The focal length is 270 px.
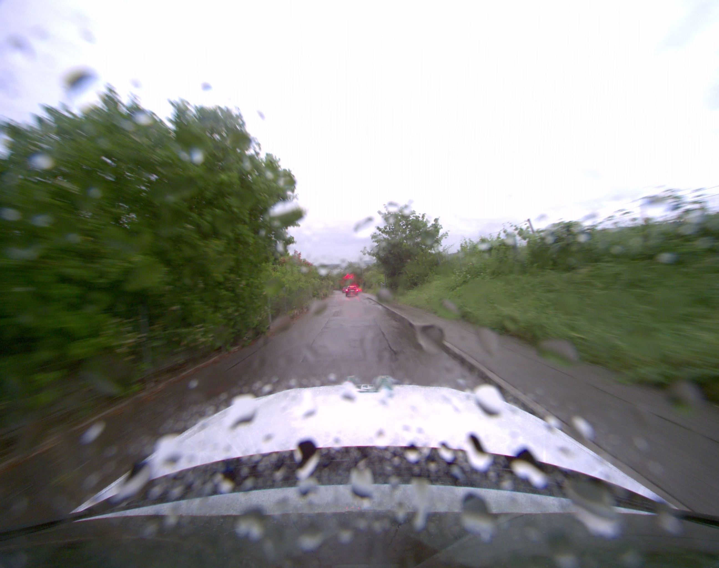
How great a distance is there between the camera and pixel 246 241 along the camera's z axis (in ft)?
15.9

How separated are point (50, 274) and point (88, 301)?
67cm

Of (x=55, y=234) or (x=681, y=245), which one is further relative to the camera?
(x=681, y=245)

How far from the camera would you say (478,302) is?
29.2 feet

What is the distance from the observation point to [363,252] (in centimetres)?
2283

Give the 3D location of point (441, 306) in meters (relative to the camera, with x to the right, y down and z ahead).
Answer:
(3.12, 0.97, 10.90)

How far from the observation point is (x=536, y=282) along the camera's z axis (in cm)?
767

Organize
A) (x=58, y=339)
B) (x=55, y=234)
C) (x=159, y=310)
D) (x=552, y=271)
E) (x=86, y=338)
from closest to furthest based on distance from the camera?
1. (x=55, y=234)
2. (x=58, y=339)
3. (x=86, y=338)
4. (x=159, y=310)
5. (x=552, y=271)

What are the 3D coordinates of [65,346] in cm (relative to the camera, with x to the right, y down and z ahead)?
(-324, 68, 291)

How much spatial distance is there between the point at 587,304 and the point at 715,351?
2702mm

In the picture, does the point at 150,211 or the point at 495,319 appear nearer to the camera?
the point at 150,211

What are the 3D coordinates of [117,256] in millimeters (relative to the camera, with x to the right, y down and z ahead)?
(-2872, -298, 3125)

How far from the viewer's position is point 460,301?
9.84 m

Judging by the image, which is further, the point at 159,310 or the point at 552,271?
the point at 552,271

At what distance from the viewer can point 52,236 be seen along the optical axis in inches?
105

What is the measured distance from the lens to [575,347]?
14.9ft

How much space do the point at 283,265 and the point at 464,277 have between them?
39.7ft

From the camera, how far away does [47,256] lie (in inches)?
103

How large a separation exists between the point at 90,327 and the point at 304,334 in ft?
18.3

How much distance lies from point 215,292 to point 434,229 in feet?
67.5

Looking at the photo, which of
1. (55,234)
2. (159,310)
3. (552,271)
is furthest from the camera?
(552,271)

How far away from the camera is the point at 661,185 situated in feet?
16.4

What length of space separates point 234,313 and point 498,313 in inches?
256
